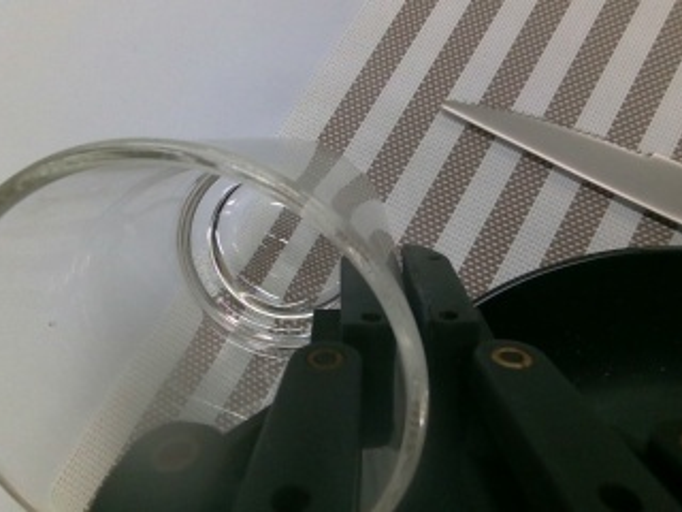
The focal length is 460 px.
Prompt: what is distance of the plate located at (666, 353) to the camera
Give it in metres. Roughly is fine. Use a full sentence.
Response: In camera coordinates, the plate located at (666, 353) has a depth of 0.13 m.

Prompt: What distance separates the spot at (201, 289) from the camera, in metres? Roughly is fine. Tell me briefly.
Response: The scene depth at the spot at (201, 289) is 0.16 m.

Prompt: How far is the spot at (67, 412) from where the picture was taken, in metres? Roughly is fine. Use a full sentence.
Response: The range from the camera to the spot at (67, 412) is 0.15 m.

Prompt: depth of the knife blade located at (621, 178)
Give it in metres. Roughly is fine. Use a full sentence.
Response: The depth of the knife blade located at (621, 178) is 0.16 m.

